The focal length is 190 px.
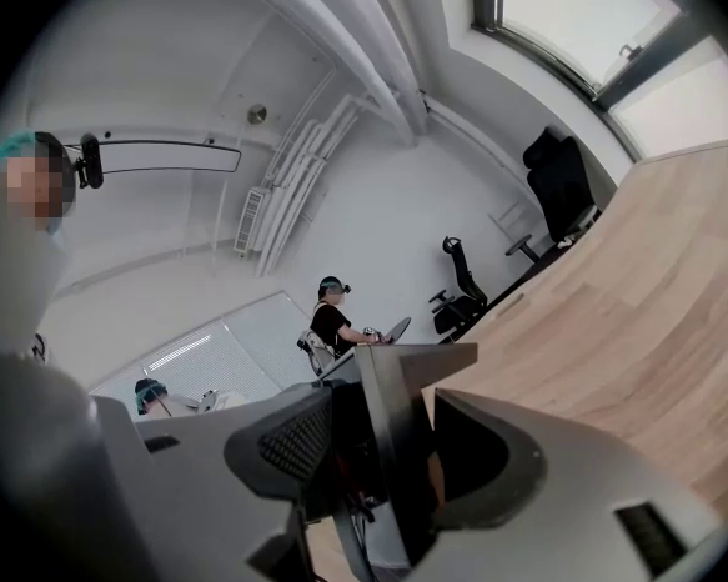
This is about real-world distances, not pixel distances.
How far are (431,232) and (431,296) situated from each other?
0.769 metres

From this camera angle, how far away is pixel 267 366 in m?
2.140

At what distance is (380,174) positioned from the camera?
7.059 ft

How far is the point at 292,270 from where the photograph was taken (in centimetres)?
313.4

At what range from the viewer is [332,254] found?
2714 mm

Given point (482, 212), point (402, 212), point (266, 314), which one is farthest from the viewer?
point (266, 314)

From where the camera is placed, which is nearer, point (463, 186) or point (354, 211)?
point (463, 186)

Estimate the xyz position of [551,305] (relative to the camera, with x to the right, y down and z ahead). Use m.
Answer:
(0.440, 0.030, 0.328)

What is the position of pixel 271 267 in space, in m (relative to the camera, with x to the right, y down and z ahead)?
(-1.497, -0.379, 2.922)

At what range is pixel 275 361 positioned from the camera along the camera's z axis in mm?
2232

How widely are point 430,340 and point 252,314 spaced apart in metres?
2.477

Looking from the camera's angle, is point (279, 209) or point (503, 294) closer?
point (503, 294)

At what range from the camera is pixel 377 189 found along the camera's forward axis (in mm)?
2212

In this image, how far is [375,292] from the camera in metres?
2.557

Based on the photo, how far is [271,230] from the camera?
2425mm

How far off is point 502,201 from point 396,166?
1279 millimetres

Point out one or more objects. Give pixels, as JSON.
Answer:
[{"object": "table", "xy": [638, 301]}]

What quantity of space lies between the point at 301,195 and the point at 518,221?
8.554 feet
